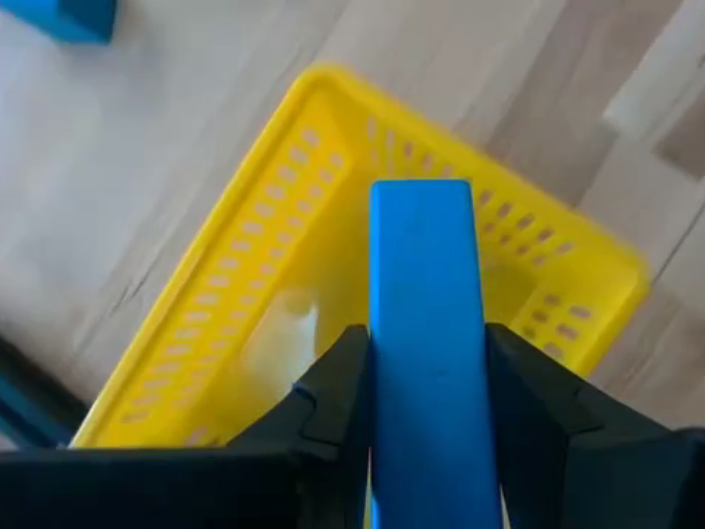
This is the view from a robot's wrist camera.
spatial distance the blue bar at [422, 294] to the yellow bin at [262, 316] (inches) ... 4.5
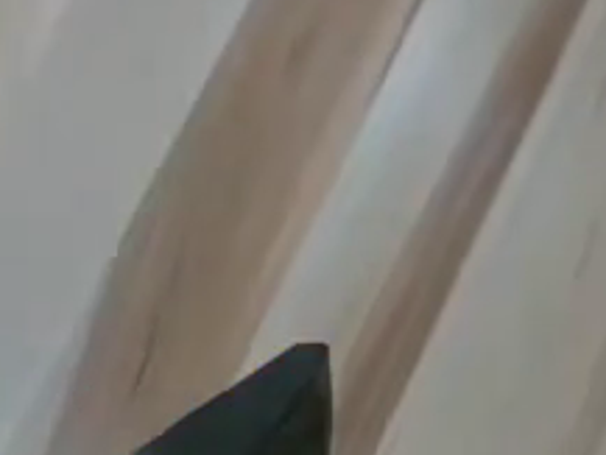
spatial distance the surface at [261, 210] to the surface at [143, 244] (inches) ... 1.3
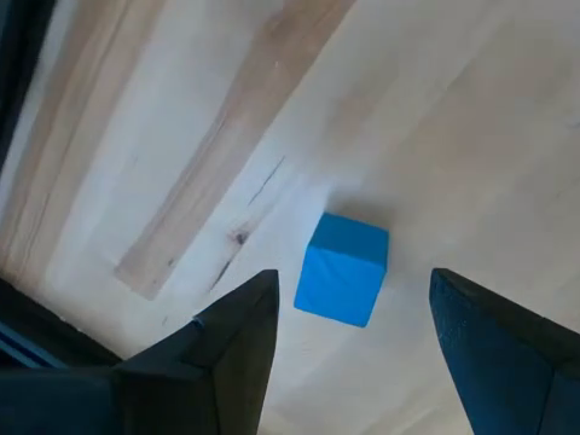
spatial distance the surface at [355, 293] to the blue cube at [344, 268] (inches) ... 0.4
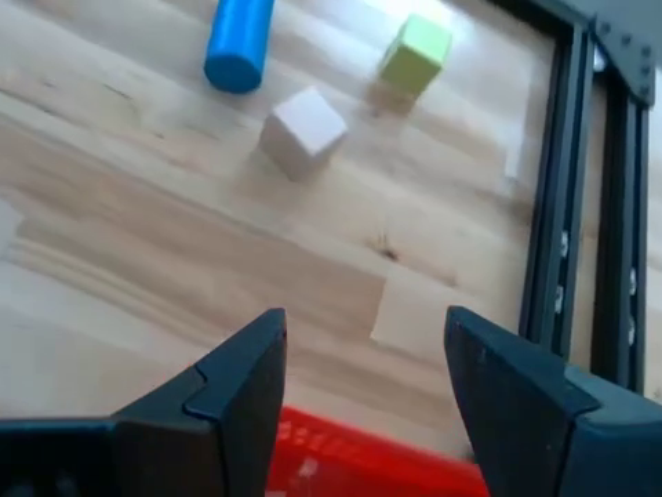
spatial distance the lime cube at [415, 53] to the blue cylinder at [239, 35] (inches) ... 4.0
